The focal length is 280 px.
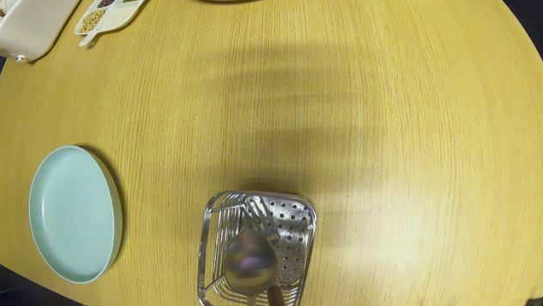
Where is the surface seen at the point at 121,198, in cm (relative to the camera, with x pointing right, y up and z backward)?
(-18.4, -5.8, -30.6)

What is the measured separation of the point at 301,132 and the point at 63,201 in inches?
13.51

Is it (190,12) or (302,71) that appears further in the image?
(190,12)

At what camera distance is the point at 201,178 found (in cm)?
29.3

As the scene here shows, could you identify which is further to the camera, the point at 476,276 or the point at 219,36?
the point at 219,36

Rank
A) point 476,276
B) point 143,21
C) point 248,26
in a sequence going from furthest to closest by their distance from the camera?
point 143,21
point 248,26
point 476,276

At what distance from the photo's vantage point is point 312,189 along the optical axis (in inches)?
10.60

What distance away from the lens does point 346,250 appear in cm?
25.1

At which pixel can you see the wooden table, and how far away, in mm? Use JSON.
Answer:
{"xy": [384, 102], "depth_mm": 274}

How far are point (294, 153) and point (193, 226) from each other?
0.459 feet

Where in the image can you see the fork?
[258,211]

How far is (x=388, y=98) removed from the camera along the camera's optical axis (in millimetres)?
274

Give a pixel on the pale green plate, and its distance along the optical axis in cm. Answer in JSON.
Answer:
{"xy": [74, 213], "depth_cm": 31.2}

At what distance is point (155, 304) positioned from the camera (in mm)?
272

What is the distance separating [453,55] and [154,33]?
397mm

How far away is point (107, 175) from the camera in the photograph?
0.290m

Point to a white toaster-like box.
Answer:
[31,18]

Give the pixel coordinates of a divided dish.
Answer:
(118,4)

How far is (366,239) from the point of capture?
25.0cm

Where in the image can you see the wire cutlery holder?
(299,221)

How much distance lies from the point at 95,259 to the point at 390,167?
381mm

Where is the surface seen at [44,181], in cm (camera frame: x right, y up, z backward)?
(-34.1, -2.9, -32.2)

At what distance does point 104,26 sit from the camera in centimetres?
36.3
